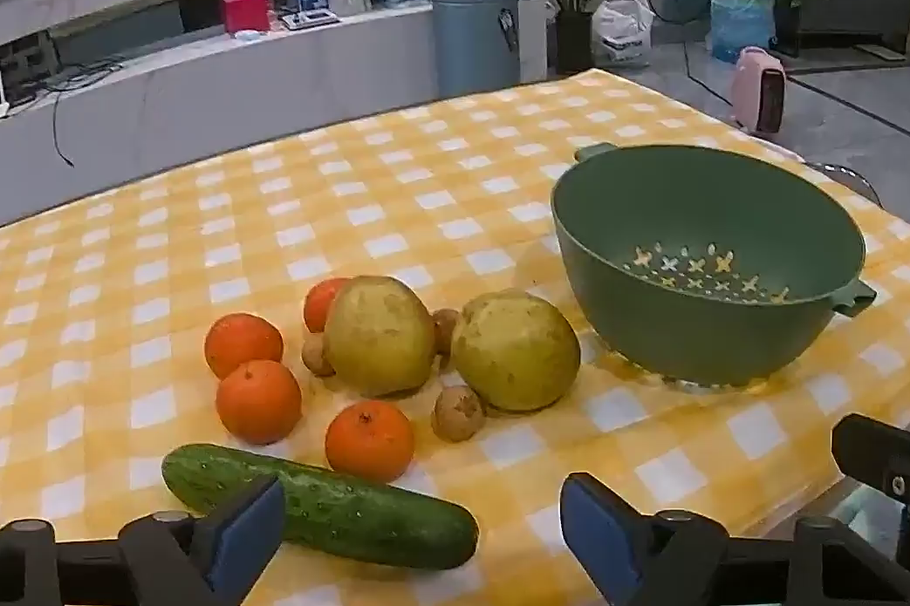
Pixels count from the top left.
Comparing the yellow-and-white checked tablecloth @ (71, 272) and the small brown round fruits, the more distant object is the yellow-and-white checked tablecloth.
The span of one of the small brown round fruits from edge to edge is 0.028 metres.
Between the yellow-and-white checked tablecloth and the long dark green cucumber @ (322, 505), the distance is 0.402 metres.
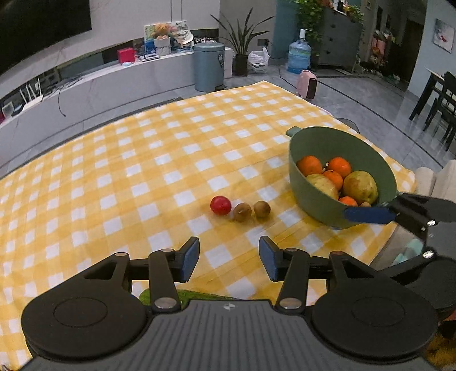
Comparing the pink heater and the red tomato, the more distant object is the pink heater.
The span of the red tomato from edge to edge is 0.033 metres.
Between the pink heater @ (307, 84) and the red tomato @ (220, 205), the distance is 1.624 metres.
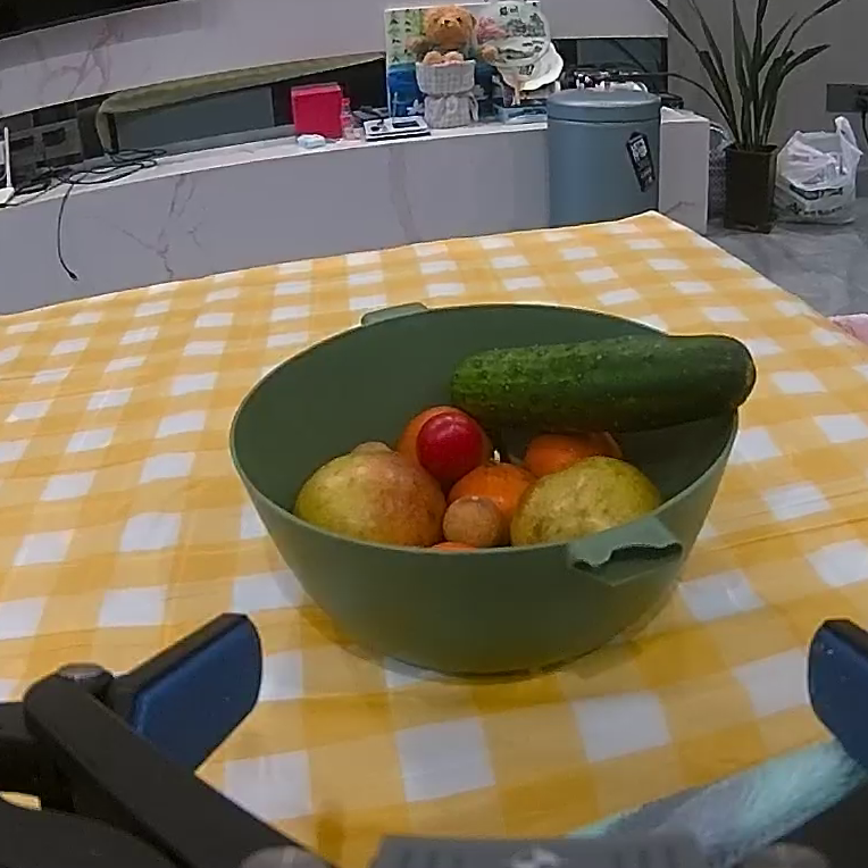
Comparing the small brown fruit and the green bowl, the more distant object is the small brown fruit.
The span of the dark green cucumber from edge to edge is 0.037 metres.
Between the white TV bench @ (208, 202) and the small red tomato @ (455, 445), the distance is 1.657 metres.
